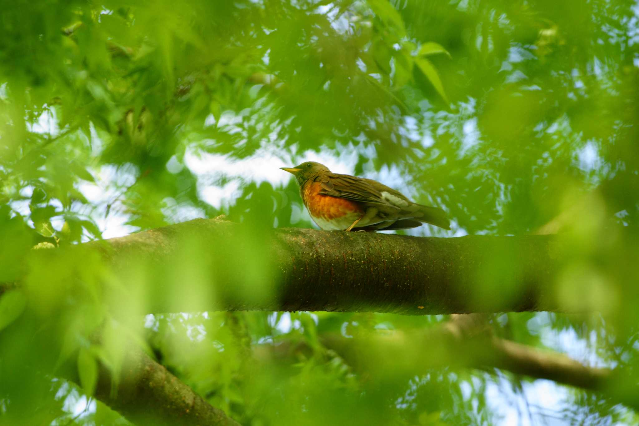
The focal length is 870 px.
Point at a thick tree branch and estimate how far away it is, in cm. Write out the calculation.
Pixel: (330, 269)
Endpoints: (35, 253), (553, 276)
Size in pixels = sqrt((553 - 35)**2 + (276 - 253)**2) = 519 px
Actual size ~ 56.3 cm
Depth = focal length * actual size / size in pixels = 870 * 56.3 / 519 = 94.4 cm
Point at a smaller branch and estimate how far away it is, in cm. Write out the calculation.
Pixel: (474, 354)
Endpoints: (323, 336), (635, 385)
Size in pixels = sqrt((635 - 323)**2 + (385 - 336)**2) = 316 px
Actual size ~ 39.3 cm
Depth = focal length * actual size / size in pixels = 870 * 39.3 / 316 = 108.2 cm
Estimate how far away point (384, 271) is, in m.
1.040
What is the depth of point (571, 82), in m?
0.781
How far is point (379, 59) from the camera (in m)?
0.873
